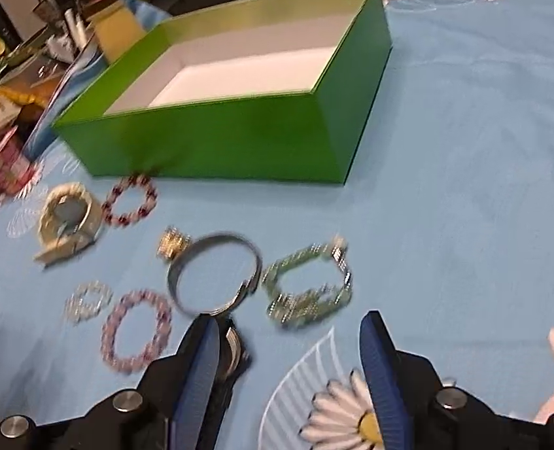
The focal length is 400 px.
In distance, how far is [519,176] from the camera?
21.7 cm

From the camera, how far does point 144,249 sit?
0.286m

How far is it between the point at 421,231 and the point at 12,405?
1.008 ft

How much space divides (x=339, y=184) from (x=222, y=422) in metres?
0.164

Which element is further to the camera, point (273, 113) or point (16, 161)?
point (16, 161)

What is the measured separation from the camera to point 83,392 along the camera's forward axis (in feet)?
0.721

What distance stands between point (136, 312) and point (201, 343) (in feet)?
0.528

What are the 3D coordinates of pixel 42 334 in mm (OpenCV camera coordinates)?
(-181, 84, 264)

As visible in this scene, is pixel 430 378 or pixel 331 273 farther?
pixel 331 273

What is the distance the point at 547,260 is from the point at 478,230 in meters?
0.044

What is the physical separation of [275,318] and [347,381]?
5.4 centimetres

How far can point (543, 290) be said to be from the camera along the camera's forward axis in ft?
0.554

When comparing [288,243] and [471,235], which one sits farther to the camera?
[288,243]

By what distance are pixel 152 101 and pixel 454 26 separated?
1.163 feet

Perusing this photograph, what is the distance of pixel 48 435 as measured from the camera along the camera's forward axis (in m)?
0.070

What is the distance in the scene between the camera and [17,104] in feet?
1.618

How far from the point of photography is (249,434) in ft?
0.576

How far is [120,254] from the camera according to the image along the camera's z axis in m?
0.292

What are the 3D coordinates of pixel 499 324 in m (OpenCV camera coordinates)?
(0.106, 0.048, 0.168)

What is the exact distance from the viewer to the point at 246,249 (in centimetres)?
25.3

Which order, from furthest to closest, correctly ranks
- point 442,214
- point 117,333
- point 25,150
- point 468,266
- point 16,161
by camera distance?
1. point 25,150
2. point 16,161
3. point 117,333
4. point 442,214
5. point 468,266

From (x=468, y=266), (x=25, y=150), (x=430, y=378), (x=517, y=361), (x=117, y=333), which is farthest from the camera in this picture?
(x=25, y=150)

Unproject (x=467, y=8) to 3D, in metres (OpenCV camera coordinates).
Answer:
(0.221, -0.254, 0.383)
